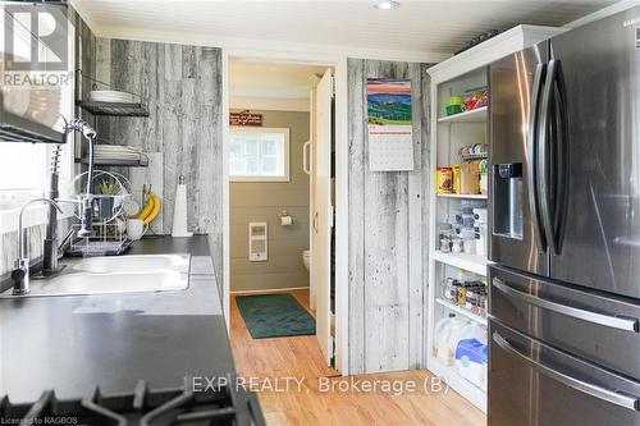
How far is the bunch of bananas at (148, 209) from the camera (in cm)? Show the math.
Opposite edges: (158, 195), (143, 224)
Physical size ≈ 18.9 cm
Size in the image = √((158 - 143)² + (224 - 195)²) = 33 px
Focal length ≈ 490 px
Distance = focal length × physical size / size in the image = 490 × 18.9 / 33 = 280.6 cm
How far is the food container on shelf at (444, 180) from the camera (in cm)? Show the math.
Opposite edges: (444, 167), (444, 193)
Physical size ≈ 17.2 cm
Size in the image = 193 - 167 = 26 px
Distance = focal length × physical size / size in the image = 490 × 17.2 / 26 = 324.2 cm
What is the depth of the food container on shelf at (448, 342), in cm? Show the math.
Opposite edges: (456, 314), (436, 359)
Physical size ≈ 32.3 cm
Size in the image = √((456 - 436)² + (359 - 314)²) = 49 px
Distance = focal length × physical size / size in the image = 490 × 32.3 / 49 = 323.0 cm
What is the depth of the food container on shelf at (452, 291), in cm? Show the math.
Opposite edges: (454, 278), (449, 301)
Physical size ≈ 15.1 cm
Size in the image = √((454 - 449)² + (301 - 278)²) = 24 px
Distance = focal length × physical size / size in the image = 490 × 15.1 / 24 = 308.3 cm
